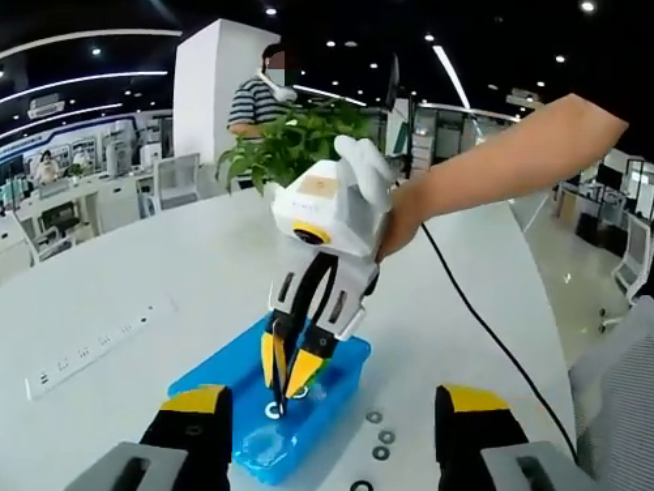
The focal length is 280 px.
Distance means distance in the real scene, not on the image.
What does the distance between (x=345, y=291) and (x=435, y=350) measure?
0.191 meters

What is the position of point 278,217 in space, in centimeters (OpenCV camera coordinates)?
(-3.3, -1.9, 18.4)

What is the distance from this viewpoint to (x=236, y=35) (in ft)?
8.218

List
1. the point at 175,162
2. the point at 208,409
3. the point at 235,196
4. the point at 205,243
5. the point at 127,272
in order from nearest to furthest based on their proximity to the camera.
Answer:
the point at 208,409
the point at 127,272
the point at 205,243
the point at 235,196
the point at 175,162

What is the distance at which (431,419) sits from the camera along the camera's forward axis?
220mm

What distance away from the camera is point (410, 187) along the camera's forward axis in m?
0.246

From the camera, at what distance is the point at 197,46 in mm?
2502

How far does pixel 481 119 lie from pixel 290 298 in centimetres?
624.1

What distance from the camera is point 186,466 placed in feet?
0.154

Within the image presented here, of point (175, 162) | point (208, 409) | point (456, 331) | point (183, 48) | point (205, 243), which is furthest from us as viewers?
point (183, 48)

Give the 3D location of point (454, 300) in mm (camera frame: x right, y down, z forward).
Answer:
(218, 92, 425)

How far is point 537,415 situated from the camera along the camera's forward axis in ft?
0.640

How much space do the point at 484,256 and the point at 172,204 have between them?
237.8 cm

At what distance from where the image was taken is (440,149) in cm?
545.7

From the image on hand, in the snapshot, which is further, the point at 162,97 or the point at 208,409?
the point at 162,97

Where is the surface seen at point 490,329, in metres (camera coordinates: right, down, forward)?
(0.246, 0.123, 0.348)

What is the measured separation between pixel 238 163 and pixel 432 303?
482mm

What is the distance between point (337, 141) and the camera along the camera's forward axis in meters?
0.181

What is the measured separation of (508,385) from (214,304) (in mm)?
429

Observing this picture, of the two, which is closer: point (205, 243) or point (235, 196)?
point (205, 243)

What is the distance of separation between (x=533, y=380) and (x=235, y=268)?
531 millimetres

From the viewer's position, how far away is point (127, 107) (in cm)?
403.8

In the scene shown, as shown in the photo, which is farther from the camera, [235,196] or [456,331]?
[235,196]
